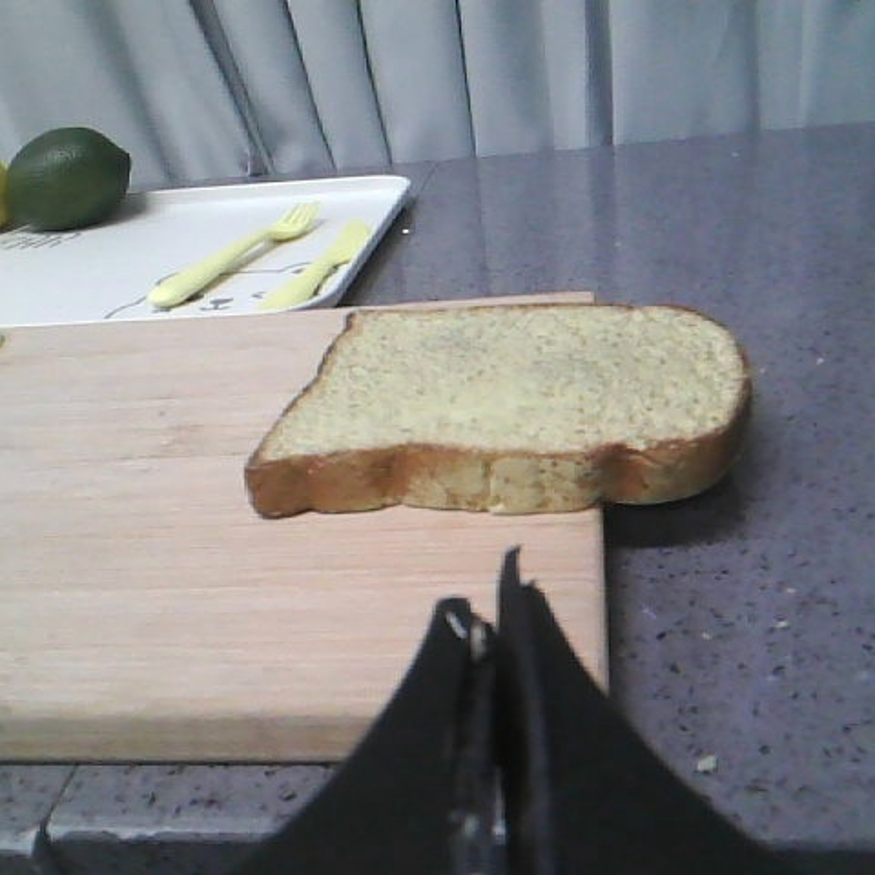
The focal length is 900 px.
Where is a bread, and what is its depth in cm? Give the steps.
Pixel: (527, 409)
Endpoints: (284, 412), (749, 405)
Size in pixels = √((749 − 284)² + (412 − 405)²) = 465 px
Actual size ≈ 13.8 cm
Distance = focal length × actual size ÷ size in pixels = 900 × 13.8 ÷ 465 = 26.7 cm
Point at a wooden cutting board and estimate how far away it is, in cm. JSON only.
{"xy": [102, 606], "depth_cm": 22.9}
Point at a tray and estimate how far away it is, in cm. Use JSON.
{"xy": [93, 274], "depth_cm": 52.9}
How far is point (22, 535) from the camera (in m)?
0.263
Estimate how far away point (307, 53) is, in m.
0.705
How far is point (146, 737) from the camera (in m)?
0.197
